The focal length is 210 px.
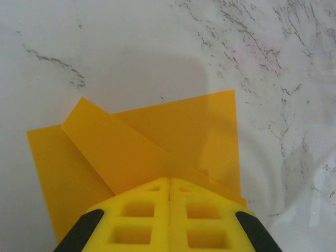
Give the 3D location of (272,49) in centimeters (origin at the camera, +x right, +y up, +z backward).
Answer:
(6.7, 4.9, -13.1)

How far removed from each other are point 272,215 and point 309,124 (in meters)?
0.083

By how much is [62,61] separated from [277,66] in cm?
13.0

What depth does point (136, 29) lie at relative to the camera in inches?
3.10

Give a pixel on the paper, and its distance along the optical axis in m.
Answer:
(157, 136), 0.089 m

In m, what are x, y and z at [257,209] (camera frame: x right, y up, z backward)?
(0.062, -0.058, -0.141)

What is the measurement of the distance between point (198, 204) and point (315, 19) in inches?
6.99

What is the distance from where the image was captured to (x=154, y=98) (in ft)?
0.283

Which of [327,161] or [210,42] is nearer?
[210,42]

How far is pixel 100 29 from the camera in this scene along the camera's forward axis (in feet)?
0.234

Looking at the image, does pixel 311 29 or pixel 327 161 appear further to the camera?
pixel 327 161

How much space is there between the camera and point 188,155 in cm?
10.0

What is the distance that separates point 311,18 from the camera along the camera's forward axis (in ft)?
0.516

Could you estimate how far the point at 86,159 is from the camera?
0.073 metres

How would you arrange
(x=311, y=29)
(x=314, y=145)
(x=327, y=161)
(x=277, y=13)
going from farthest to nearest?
(x=327, y=161)
(x=314, y=145)
(x=311, y=29)
(x=277, y=13)

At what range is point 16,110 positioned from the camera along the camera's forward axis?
0.060 meters

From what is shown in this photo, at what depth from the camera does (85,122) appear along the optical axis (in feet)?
0.231

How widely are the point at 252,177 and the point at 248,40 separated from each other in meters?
0.084
